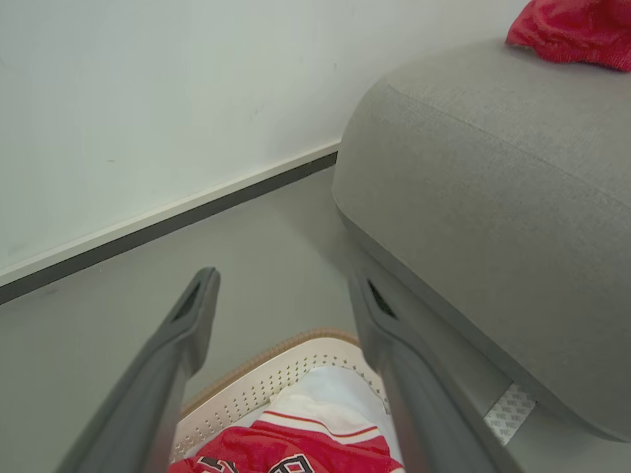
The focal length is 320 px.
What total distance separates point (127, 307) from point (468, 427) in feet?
2.016

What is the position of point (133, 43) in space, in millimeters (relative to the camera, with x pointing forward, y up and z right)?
(439, 282, -262)

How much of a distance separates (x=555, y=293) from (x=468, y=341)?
0.199 m

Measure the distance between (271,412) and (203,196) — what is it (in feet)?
1.522

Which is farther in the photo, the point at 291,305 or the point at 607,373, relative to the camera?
the point at 291,305

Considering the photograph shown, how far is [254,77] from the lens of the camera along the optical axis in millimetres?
599

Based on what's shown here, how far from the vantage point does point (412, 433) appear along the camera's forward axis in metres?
0.063

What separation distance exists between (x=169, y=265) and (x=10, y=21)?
43.2 cm

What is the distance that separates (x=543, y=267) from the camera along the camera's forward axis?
1.203 feet

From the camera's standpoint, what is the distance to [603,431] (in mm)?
402

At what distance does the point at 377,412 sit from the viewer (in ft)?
1.329

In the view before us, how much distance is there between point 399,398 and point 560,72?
52.5 cm

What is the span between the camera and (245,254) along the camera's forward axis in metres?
0.655

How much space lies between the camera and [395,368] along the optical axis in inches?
2.89

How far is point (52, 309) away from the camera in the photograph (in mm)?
520

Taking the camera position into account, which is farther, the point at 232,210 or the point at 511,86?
the point at 232,210

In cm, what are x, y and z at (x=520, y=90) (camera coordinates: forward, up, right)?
(41.5, 17.5, 24.5)

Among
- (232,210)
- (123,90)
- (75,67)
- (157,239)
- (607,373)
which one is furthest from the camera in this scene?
(232,210)

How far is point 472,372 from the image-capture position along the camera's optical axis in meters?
0.518

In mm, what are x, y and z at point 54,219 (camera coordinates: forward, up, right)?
(502, 31, -453)

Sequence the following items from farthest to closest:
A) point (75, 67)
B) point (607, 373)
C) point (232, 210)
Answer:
point (232, 210) > point (75, 67) > point (607, 373)

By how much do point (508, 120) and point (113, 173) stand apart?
1.929 feet

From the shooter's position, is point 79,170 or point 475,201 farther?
point 79,170
